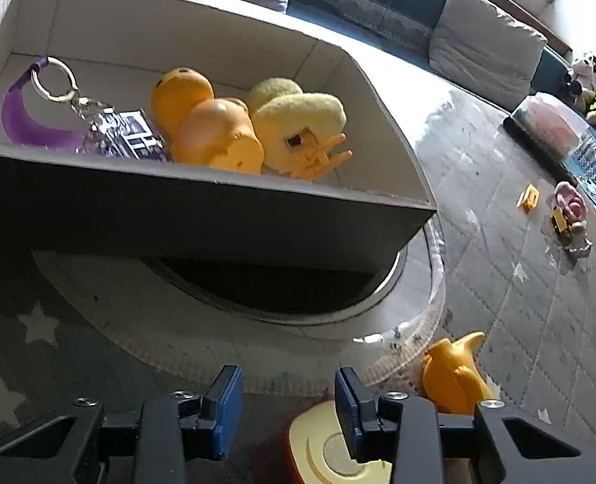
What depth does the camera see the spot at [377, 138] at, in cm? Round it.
31 cm
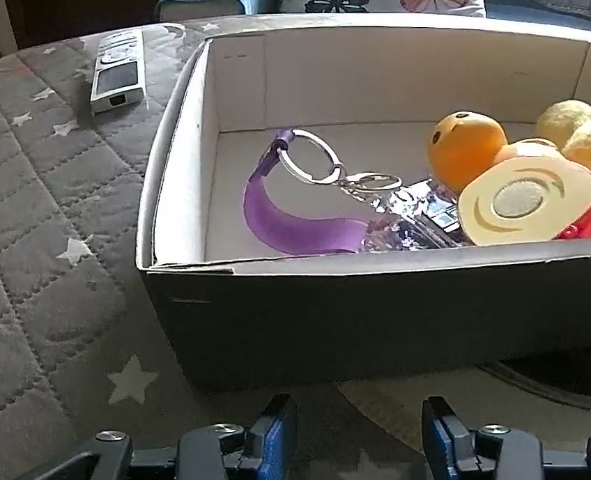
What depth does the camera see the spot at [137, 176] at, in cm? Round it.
31 cm
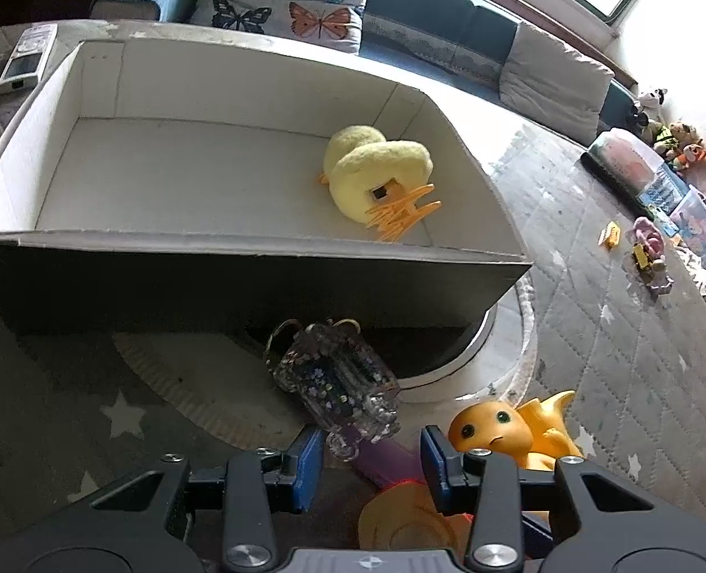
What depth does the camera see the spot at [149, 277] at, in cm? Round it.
15 cm
